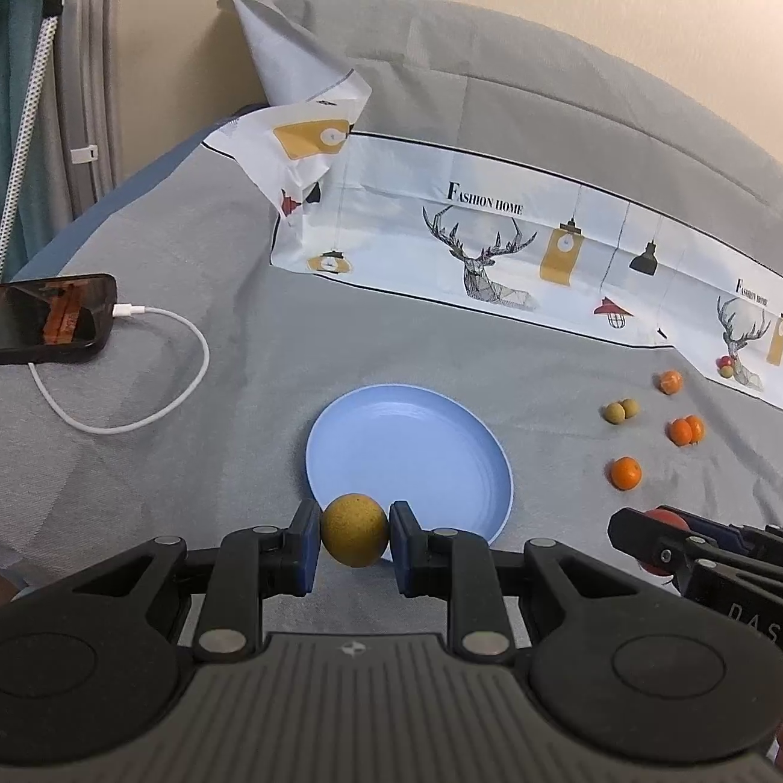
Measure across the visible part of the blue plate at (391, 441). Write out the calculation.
Actual size ≈ 19.7 cm
Edges: (309, 434), (511, 477)
Size in the image = √((511 - 309)² + (477 - 434)²) = 207 px
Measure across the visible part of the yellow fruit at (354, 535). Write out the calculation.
Actual size ≈ 2.2 cm
Edges: (354, 493), (354, 567)
Size in the image = 567 - 493 = 74 px
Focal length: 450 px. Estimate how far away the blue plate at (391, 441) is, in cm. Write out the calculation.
Depth = focal length · actual size / size in the image = 450 · 19.7 / 207 = 42.8 cm
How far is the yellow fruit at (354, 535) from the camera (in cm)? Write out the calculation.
Depth = focal length · actual size / size in the image = 450 · 2.2 / 74 = 13.4 cm
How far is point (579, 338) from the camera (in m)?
0.616
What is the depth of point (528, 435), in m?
0.480
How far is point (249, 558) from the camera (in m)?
0.088
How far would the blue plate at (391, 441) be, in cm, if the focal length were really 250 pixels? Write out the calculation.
Depth = focal length · actual size / size in the image = 250 · 19.7 / 207 = 23.8 cm
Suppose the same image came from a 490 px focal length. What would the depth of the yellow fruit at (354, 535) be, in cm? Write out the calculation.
Depth = focal length · actual size / size in the image = 490 · 2.2 / 74 = 14.6 cm
